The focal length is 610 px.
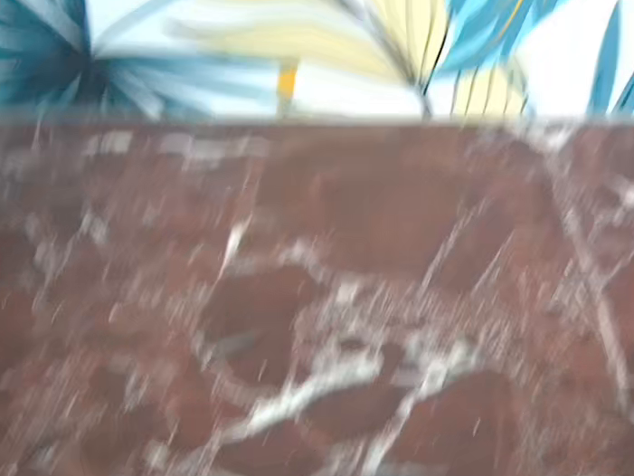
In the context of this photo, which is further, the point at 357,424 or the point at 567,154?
the point at 567,154

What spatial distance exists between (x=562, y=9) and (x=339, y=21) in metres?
0.215

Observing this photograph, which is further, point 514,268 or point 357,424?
point 514,268

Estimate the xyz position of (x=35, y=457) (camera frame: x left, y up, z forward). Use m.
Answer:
(0.182, -0.141, 0.476)

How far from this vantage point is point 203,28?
66.5 cm

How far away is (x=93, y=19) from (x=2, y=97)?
0.178 metres

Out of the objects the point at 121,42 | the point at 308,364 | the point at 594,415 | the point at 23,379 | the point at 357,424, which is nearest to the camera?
the point at 594,415

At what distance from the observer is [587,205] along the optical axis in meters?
0.486

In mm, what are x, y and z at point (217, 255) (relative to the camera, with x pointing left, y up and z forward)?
(77, -15, 561)

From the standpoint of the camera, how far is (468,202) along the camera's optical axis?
525 millimetres

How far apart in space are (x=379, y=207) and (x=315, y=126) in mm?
143

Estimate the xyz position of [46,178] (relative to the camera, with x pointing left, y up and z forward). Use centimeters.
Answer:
(25.4, 5.4, 69.7)

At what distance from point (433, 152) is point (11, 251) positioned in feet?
1.273

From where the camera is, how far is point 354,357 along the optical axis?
45.5cm

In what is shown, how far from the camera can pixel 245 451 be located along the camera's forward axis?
430 millimetres

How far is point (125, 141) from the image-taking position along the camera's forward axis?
70.9 centimetres

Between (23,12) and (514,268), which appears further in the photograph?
(23,12)

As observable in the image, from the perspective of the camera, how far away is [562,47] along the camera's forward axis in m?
0.555

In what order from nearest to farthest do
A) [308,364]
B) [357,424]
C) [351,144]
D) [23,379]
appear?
[357,424]
[308,364]
[23,379]
[351,144]

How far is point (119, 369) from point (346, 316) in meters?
0.171

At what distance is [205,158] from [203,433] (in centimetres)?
28.9

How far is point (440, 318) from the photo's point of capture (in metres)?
0.455

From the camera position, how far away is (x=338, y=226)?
548mm
